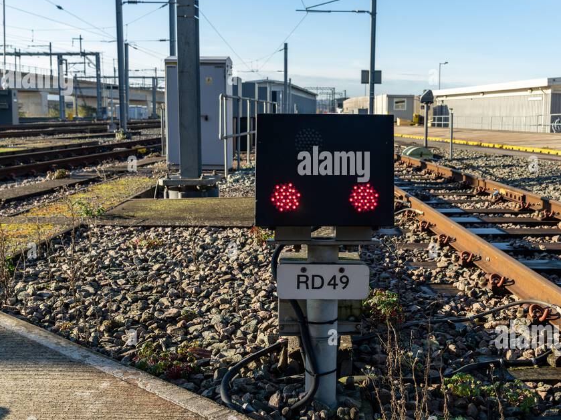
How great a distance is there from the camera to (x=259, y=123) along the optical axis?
327 cm

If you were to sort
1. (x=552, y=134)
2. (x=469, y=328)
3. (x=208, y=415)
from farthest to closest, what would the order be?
(x=552, y=134), (x=469, y=328), (x=208, y=415)

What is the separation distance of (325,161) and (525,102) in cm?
4881

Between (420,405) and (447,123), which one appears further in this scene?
(447,123)

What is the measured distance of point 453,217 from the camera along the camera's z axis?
9520 millimetres

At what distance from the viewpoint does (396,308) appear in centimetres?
487

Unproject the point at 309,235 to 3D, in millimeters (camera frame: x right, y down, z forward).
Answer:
(156, 135, 3479)

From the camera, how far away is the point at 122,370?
3865 mm

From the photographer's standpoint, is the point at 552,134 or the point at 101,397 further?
the point at 552,134

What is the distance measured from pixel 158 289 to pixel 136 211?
4194mm

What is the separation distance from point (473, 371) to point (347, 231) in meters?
1.36

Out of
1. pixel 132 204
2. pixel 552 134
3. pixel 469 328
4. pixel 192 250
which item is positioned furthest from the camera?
pixel 552 134

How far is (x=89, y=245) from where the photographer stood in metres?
7.63

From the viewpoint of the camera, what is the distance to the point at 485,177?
14701 mm

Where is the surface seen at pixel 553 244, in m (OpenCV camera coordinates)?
(3.25, 0.41, 7.52)

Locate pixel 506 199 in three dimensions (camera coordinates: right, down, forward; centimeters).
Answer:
(395, -17, 1109)

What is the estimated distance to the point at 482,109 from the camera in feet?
187

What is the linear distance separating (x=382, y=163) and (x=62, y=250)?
5.11m

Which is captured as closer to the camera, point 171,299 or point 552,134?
point 171,299

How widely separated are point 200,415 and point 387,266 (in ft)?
12.5

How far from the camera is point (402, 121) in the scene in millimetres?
74375

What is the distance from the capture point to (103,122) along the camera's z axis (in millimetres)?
57187

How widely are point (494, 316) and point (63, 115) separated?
231 ft
